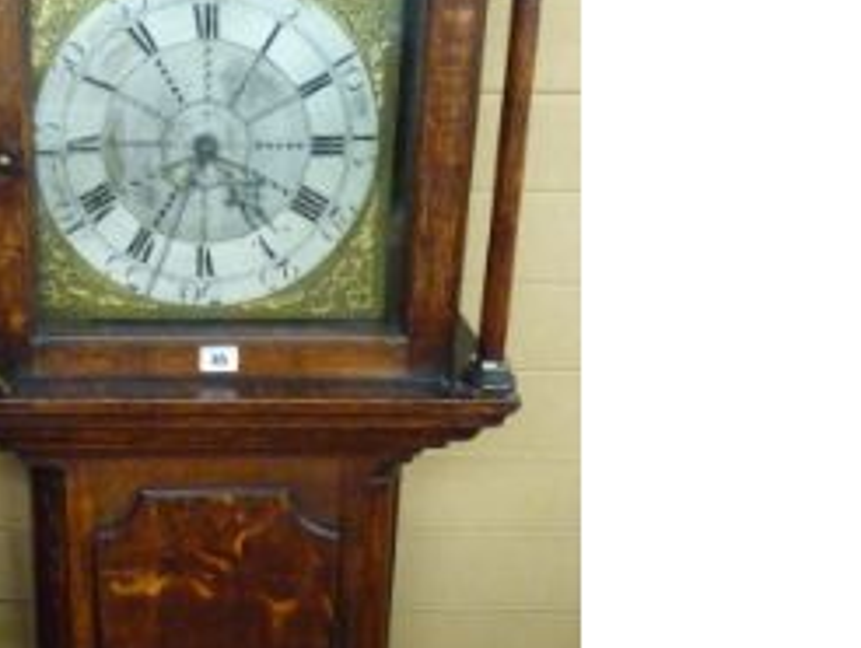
[request] Work out how far the clock dial @ x=208, y=138 is from the clock case @ x=418, y=145.
[reply] 0.17 metres.
